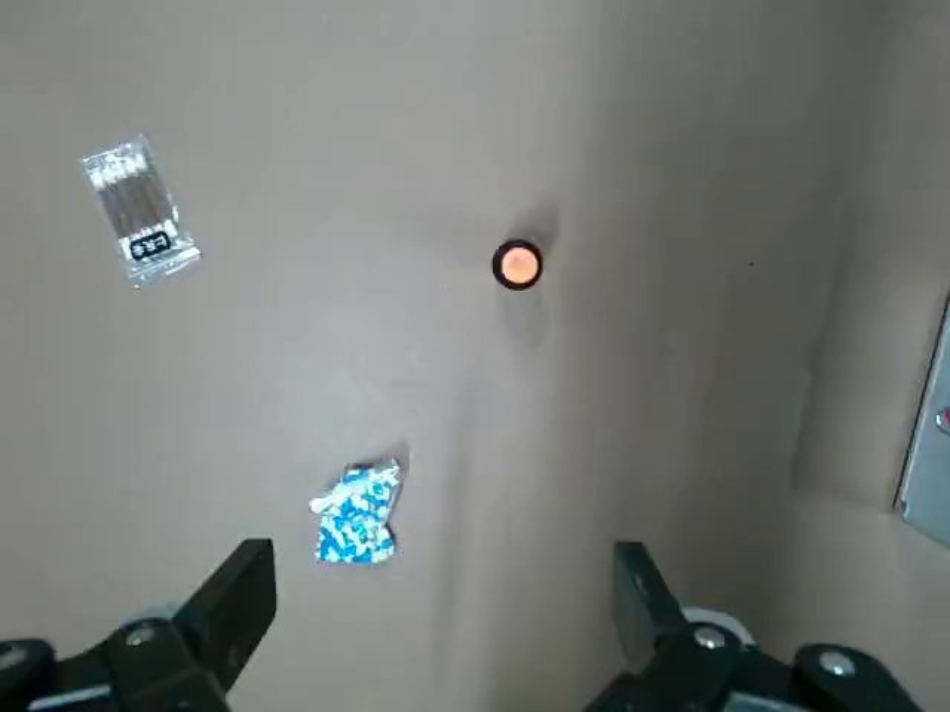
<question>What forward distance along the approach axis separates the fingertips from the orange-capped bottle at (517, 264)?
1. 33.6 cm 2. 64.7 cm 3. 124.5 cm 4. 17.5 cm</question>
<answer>1</answer>
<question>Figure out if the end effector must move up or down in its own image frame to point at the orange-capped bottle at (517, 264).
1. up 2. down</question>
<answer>1</answer>
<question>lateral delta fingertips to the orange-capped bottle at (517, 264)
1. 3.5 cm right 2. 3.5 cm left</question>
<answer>1</answer>
